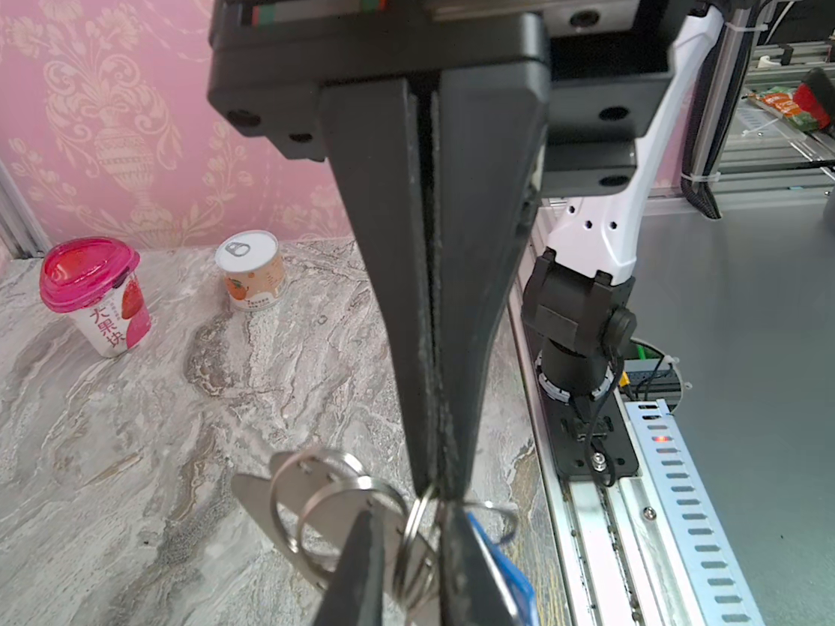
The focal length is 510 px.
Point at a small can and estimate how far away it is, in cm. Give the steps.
Position in the image: (252, 268)
Edge pixels: (239, 232), (266, 305)
Span in pixels = √((266 − 239)² + (305 − 232)²) = 78 px
Actual span ≈ 9.2 cm
Depth = focal length × actual span / span in pixels = 510 × 9.2 / 78 = 60.2 cm
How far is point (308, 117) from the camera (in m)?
0.12
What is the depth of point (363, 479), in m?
0.11
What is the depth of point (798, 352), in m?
0.52
